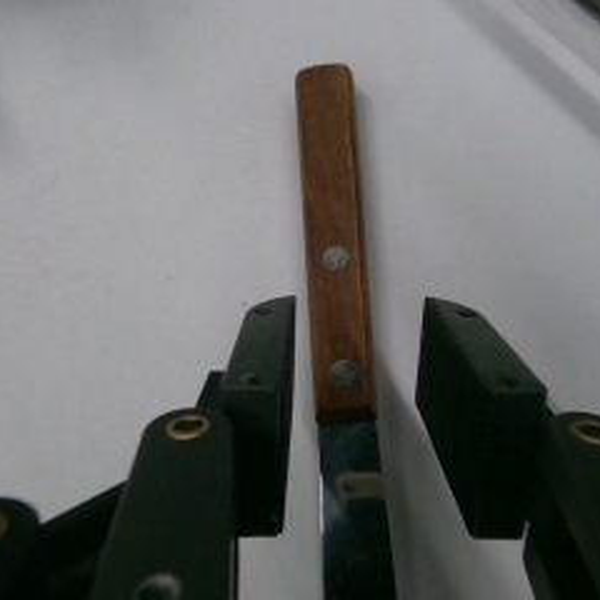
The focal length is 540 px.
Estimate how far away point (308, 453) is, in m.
0.119
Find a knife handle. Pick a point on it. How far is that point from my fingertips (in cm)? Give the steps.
Where the fingertips would meet: at (347, 342), depth ≈ 11.2 cm
Knife handle: at (336, 258), depth ≈ 12.8 cm
Forward = object depth − fingertip depth = 12.8 − 11.2 = 1.6 cm
Right of the fingertips ≈ -0.1 cm
Down from the fingertips ≈ -1.8 cm
Distance = √(forward² + right² + down²) = √(1.6² + (-0.1)² + (-1.8)²) = 2.4 cm
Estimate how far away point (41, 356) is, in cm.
13.9
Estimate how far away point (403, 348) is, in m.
0.127
